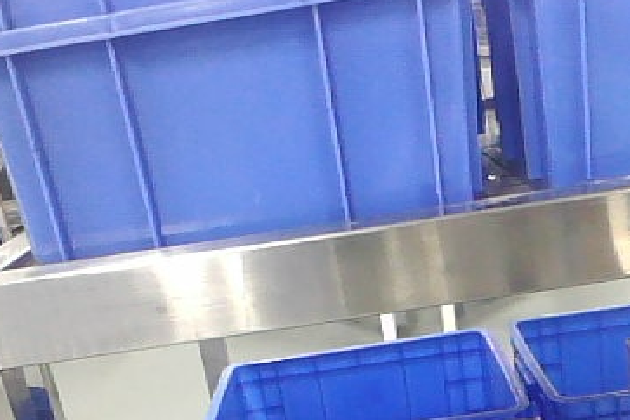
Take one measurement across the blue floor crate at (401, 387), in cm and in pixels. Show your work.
Real size ~ 43.3 cm
Endpoints: (207, 417), (509, 371)
Size in pixels = sqrt((509 - 207)**2 + (417 - 371)**2) = 305 px
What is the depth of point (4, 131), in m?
0.584
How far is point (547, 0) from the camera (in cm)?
56.2
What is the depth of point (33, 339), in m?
0.572
